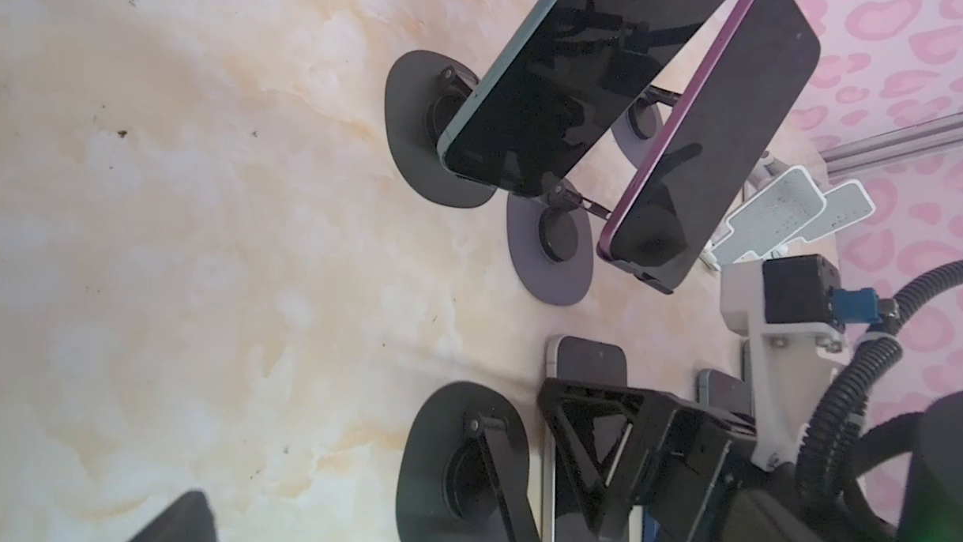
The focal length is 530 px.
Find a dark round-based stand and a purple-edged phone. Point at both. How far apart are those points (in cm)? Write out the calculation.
Dark round-based stand: pixel (427, 90), depth ≈ 28.7 cm
Purple-edged phone: pixel (754, 73), depth ≈ 26.3 cm
Gap across the image ≈ 16.4 cm
Depth gap = 28.7 − 26.3 = 2.4 cm
Distance = √(gap across the image² + depth gap²) = √(16.4² + 2.4²) = 16.6 cm
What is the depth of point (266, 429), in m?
0.199
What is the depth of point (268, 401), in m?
0.202
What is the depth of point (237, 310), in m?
0.201
